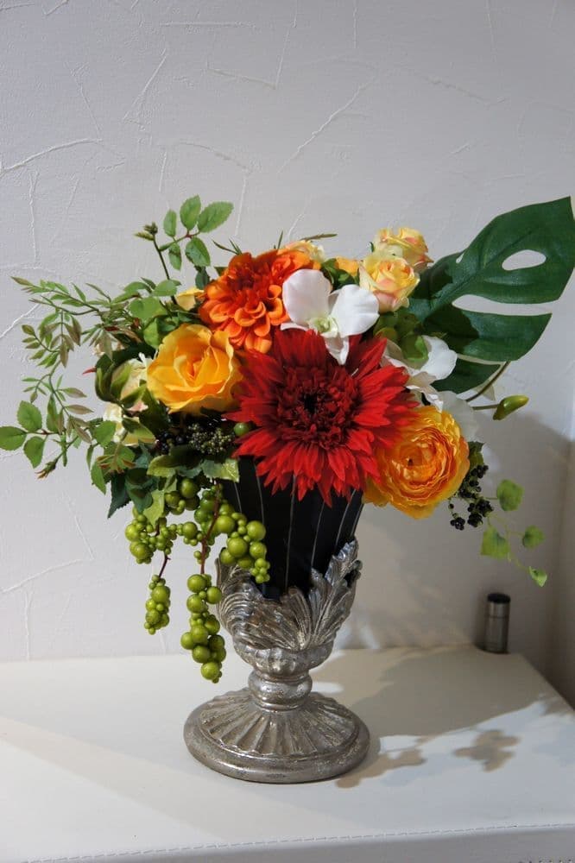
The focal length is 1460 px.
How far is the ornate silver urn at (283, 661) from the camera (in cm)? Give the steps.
Edges: (347, 543), (345, 773)
Physical size ≈ 16.8 cm
Apparent size = √((347 − 345)² + (773 − 543)²) = 230 px
Depth = focal length × physical size ÷ apparent size = 1460 × 16.8 ÷ 230 = 106.6 cm
